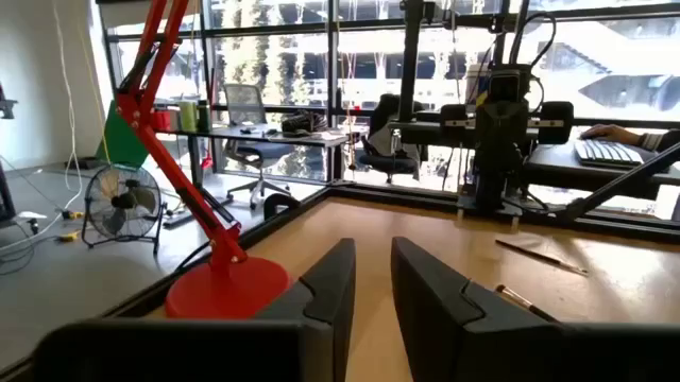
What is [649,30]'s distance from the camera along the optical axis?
223.2 cm

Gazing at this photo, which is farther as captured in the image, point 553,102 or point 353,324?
point 553,102

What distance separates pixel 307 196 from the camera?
31.40 inches

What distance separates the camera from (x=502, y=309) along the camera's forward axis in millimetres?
62

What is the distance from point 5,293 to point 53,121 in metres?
2.973

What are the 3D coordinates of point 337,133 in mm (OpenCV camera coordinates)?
(-44, -452, 2548)

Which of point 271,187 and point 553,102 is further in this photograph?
point 271,187

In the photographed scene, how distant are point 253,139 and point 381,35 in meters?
1.593

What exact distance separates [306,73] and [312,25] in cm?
44.2

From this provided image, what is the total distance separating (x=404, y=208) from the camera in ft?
2.580

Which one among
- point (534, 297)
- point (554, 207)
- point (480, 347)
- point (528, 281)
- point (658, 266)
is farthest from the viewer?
point (554, 207)

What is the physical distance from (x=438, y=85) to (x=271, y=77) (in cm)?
172.5

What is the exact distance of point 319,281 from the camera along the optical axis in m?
0.076

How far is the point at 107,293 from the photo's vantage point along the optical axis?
2.039 metres

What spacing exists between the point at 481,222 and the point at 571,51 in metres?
2.428

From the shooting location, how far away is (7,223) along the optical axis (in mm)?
2797

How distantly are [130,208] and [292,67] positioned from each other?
77.77 inches

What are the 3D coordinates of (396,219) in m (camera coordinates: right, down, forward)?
(0.112, 0.052, 0.718)

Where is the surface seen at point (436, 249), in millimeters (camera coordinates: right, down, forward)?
(157, 94, 581)

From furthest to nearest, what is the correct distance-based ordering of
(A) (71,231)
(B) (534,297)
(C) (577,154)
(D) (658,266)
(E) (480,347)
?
(A) (71,231) → (C) (577,154) → (D) (658,266) → (B) (534,297) → (E) (480,347)

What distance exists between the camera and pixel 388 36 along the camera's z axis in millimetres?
3074

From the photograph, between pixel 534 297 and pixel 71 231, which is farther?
pixel 71 231

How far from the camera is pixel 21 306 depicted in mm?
1913
